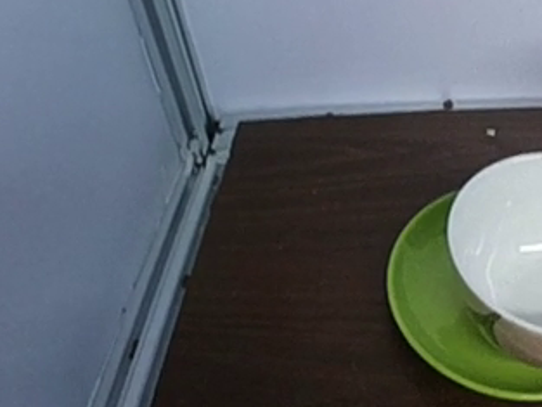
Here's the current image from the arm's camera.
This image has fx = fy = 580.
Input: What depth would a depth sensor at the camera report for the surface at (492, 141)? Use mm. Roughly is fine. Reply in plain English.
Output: Close to 412 millimetres.
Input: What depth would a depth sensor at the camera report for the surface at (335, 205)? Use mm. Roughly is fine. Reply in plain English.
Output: Close to 393 millimetres.
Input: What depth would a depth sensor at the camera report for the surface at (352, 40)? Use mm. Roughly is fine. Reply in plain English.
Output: Close to 464 millimetres.
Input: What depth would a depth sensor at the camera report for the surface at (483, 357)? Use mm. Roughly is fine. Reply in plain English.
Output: Close to 275 millimetres.
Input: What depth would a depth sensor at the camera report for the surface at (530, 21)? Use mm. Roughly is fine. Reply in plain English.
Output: Close to 422 millimetres.
